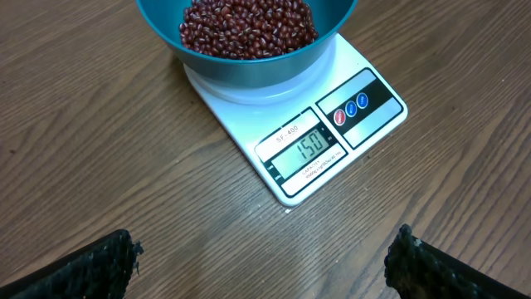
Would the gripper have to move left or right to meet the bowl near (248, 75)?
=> Left.
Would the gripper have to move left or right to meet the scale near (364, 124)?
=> Right.
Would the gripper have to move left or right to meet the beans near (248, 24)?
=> Left.
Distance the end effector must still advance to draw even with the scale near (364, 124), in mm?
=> 163 millimetres.
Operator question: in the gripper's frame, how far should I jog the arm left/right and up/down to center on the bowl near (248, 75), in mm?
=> Left by 12 millimetres, up by 36 millimetres.
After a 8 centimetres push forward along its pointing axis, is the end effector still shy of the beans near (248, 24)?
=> Yep.
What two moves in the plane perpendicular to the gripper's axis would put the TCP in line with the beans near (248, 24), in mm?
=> Left by 15 millimetres, up by 67 millimetres.
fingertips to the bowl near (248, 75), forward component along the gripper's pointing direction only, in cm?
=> 12.3 centimetres.
